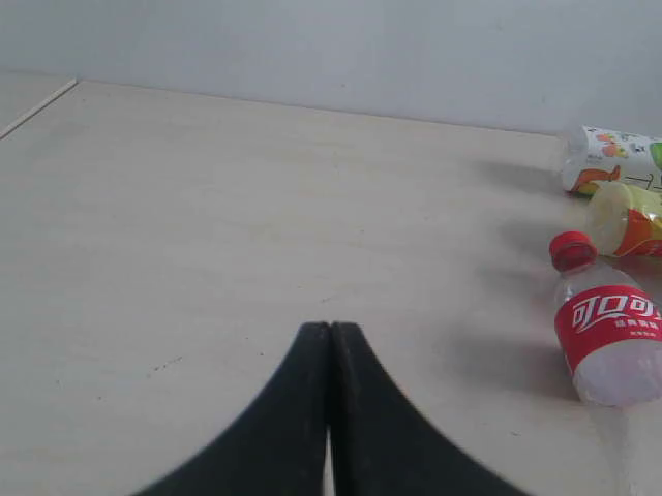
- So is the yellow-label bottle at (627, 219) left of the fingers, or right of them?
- Should be right.
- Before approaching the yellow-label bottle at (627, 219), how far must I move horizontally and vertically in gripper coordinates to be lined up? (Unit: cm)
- Go 24.0 cm to the right and 7.0 cm down.
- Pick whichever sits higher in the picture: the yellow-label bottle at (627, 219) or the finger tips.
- In the picture, the yellow-label bottle at (627, 219) appears higher than the finger tips.
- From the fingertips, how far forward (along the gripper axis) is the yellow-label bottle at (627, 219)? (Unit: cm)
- 29.1 cm in the pointing direction.
